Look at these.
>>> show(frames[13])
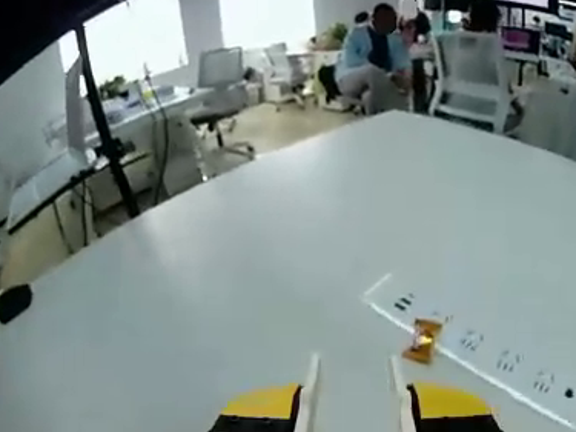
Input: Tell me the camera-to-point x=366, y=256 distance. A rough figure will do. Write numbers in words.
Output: Thirty-nine centimetres
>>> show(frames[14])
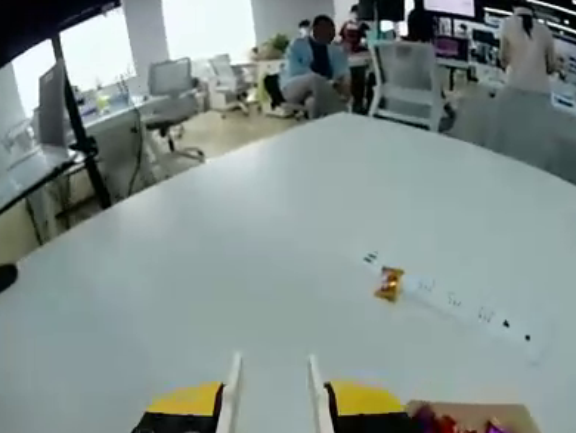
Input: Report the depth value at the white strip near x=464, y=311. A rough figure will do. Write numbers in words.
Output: Thirty-one centimetres
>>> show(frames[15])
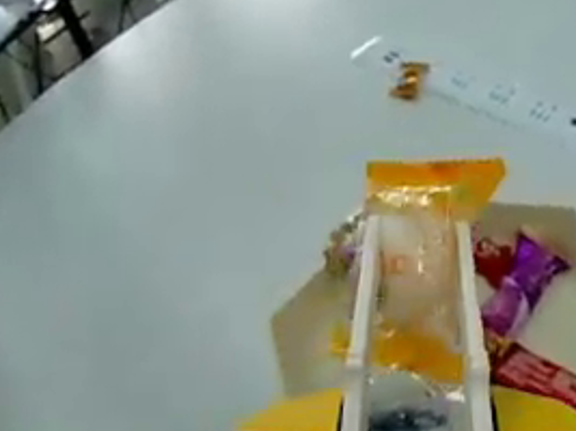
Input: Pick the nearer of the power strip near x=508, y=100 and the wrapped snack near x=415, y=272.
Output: The wrapped snack
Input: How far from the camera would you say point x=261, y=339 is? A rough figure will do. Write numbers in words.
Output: Twenty-nine centimetres
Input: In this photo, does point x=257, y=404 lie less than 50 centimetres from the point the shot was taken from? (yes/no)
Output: Yes
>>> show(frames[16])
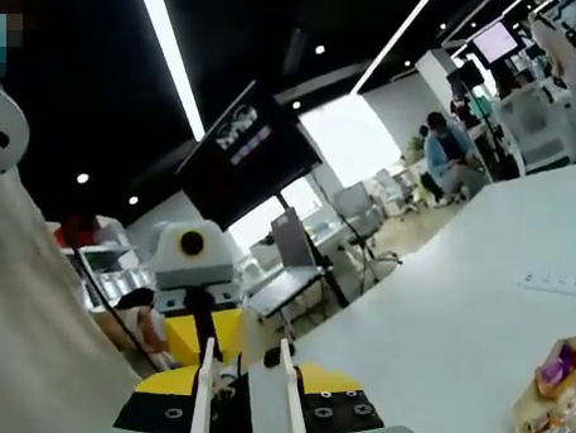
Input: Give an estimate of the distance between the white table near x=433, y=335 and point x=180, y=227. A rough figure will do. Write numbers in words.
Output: Forty-eight centimetres
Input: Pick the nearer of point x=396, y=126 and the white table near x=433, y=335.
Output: The white table near x=433, y=335
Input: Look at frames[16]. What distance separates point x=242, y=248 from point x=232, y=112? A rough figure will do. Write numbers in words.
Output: Three hundred eighty-seven centimetres
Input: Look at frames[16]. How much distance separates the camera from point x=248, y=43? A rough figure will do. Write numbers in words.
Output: Two hundred seventy centimetres
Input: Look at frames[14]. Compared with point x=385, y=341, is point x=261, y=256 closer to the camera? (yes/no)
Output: No
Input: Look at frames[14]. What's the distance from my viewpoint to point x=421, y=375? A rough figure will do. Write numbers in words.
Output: Twenty-five centimetres
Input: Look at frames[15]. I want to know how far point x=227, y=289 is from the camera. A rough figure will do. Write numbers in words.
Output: Thirty-two centimetres
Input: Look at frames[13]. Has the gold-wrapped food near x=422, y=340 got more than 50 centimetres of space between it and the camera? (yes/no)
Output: No
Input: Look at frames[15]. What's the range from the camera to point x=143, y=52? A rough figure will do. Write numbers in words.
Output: Sixty-three centimetres
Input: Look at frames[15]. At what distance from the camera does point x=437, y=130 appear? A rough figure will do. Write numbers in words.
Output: Thirty-six centimetres
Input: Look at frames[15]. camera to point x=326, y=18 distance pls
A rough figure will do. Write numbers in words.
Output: Fifty-three centimetres
